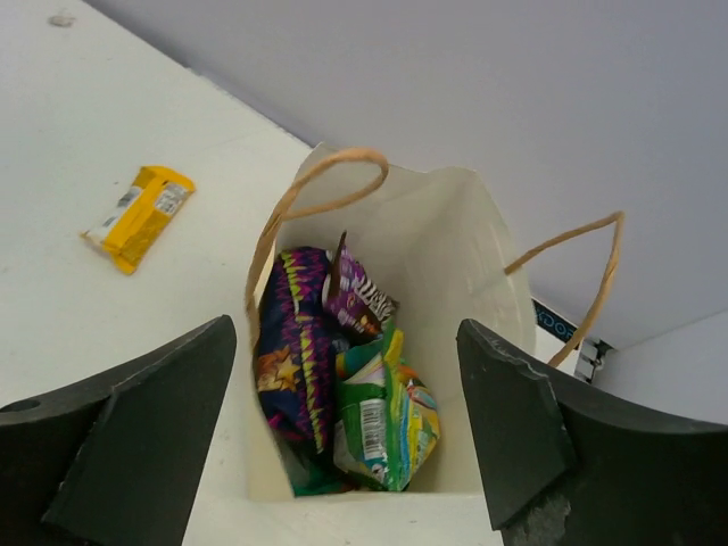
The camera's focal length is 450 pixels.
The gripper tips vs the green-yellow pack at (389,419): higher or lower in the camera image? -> higher
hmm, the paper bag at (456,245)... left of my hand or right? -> right
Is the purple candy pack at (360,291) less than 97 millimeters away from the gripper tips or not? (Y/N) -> N
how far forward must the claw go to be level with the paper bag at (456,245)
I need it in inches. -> around 6.1 inches
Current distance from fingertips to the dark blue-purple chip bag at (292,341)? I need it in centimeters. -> around 17.4 centimeters
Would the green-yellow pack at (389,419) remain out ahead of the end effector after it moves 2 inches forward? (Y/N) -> N
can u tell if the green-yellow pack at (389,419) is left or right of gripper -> right
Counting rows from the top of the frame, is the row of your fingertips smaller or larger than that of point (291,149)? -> larger
